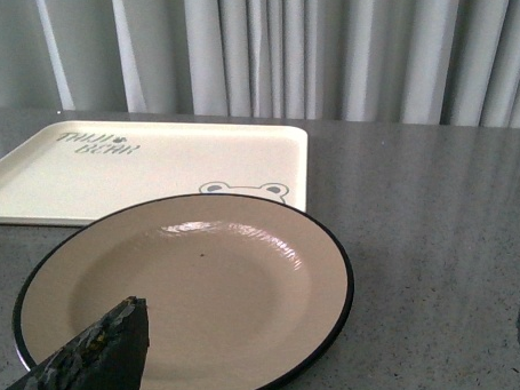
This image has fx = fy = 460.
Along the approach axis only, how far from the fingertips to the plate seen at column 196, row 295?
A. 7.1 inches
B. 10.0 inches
A
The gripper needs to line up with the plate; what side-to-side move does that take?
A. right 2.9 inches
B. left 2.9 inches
B
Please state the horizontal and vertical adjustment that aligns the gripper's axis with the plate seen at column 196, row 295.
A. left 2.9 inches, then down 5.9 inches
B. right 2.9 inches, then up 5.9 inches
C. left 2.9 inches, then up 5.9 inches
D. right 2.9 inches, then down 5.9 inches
A
